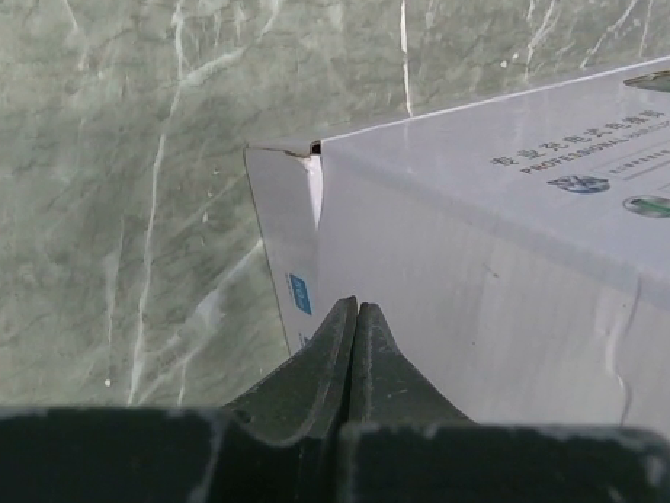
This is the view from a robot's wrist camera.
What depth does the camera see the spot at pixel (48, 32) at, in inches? Approximately 7.9 inches
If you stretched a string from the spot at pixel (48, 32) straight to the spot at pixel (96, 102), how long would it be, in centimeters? Approximately 2.6 centimeters
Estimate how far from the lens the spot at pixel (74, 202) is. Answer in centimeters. Approximately 21.5 centimeters
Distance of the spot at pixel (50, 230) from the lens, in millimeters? Approximately 212 millimeters
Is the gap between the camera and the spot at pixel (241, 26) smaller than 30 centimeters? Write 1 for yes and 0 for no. 1
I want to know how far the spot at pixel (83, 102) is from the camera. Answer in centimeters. Approximately 21.0 centimeters
